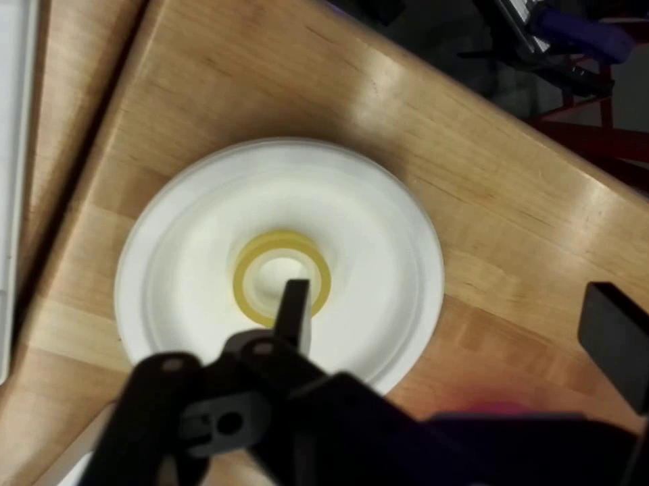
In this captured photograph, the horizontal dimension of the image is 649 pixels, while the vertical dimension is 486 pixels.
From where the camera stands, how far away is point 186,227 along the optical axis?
222 mm

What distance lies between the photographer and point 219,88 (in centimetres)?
22.2

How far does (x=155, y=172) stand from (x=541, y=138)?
0.20m

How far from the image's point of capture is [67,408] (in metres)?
0.26

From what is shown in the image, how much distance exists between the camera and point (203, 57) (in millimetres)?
216

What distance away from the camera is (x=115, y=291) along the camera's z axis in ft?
0.74

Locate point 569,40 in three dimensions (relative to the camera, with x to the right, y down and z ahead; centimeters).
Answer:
(20.3, -16.8, 39.9)

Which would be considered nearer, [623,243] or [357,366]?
[357,366]

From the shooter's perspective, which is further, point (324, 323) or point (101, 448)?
point (324, 323)

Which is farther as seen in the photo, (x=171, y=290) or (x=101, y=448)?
(x=171, y=290)

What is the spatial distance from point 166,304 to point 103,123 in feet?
0.28

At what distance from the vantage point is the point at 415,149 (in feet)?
0.81

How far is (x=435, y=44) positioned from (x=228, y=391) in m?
1.23

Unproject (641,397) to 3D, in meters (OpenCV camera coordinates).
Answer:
(0.082, 0.040, 0.123)

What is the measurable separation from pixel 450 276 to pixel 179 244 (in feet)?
0.48

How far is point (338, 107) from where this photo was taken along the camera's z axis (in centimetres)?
23.2

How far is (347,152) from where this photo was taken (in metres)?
0.23
